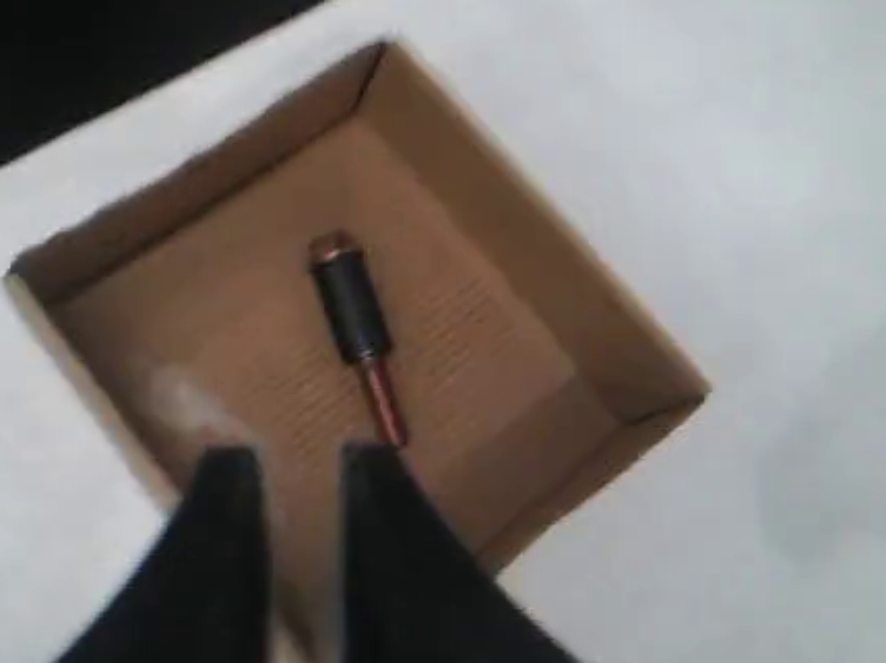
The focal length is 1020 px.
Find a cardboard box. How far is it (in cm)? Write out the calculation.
Location: (540, 269)
Opposite edges: (200, 153), (518, 552)
Span in the image = sqrt((518 - 200)^2 + (552 - 153)^2) = 510 px
Real span ≈ 16.9 cm
Distance from the camera = focal length * real span / span in the image = 1020 * 16.9 / 510 = 33.8 cm
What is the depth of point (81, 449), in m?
0.349
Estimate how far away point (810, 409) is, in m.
0.393
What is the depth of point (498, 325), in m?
0.387
